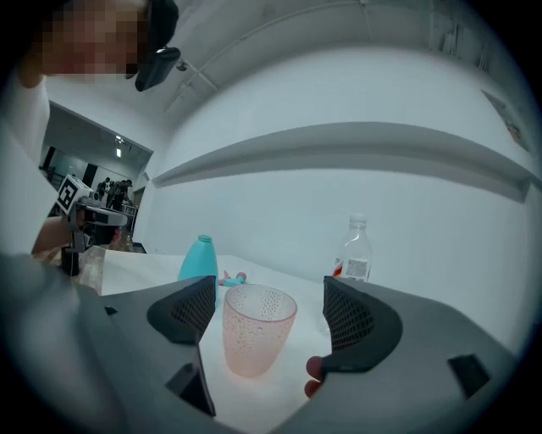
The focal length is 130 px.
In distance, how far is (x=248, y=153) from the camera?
915mm

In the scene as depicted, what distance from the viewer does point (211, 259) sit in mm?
221

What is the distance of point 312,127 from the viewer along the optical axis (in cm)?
56.2

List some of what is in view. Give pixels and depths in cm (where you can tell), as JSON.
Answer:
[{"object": "cup", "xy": [257, 328], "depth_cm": 8.9}, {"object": "clear bottle", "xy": [353, 251]}]

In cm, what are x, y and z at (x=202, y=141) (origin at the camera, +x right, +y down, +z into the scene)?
(-68.1, -76.2, 112.8)

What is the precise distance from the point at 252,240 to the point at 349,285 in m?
0.721

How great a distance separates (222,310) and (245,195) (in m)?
0.740

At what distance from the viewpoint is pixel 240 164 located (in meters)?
0.979

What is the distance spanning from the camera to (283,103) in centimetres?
69.7

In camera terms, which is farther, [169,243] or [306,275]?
[169,243]

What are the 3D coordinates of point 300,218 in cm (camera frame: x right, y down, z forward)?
(16.2, 1.2, 65.3)

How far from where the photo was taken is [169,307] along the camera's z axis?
0.129 ft

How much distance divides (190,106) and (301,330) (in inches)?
146.52

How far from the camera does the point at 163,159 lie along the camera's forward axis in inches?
80.45

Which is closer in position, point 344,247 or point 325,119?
point 344,247

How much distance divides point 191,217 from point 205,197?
255mm

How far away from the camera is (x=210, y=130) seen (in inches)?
44.10

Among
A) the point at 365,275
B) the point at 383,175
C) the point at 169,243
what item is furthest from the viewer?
the point at 169,243
